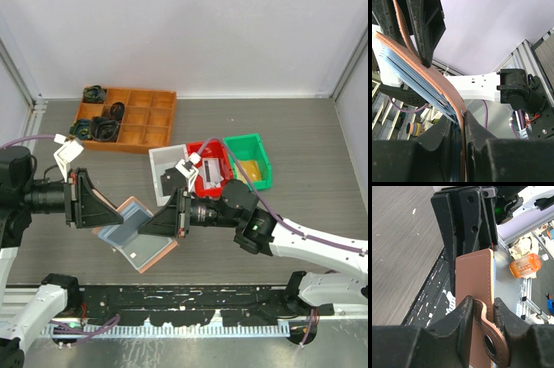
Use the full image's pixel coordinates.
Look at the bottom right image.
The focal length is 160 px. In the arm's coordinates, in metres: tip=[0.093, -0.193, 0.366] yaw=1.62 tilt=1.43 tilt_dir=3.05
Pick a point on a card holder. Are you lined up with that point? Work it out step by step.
Card holder: at (474, 273)
Going straight down, the gripper lands at: (376, 339)
Gap right in the image: about -0.016 m (as if seen from straight overhead; perspective puts the point's pixel right of the landing spot)
Gap up in the image: about 0.015 m
Image right, in the arm's axes = (cos(yaw), sin(yaw)) = (cos(1.62), sin(1.62)) = (-0.049, 0.999)
Image up, in the arm's axes = (-sin(yaw), cos(yaw)) = (-0.999, -0.049)
Move = gap right * image right + gap up * image up = -0.016 * (-0.049, 0.999) + 0.015 * (-0.999, -0.049) = (-0.014, -0.017) m
Target = tip + move = (0.093, -0.193) + (-0.014, -0.017) = (0.079, -0.210) m
Length of the move = sqrt((-0.014)^2 + (-0.017)^2) = 0.022 m
Lined up (within 0.02 m)? 0.022 >= 0.02, so no
